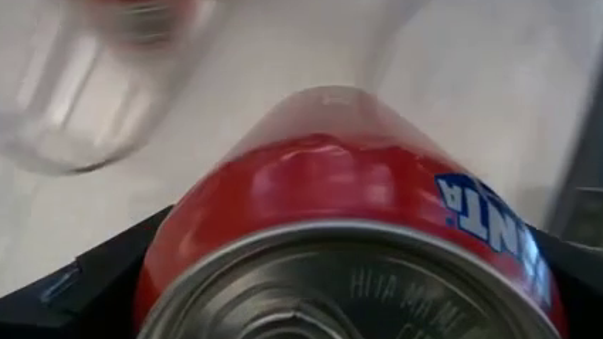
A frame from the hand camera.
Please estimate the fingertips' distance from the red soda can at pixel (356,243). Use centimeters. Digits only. 4.8
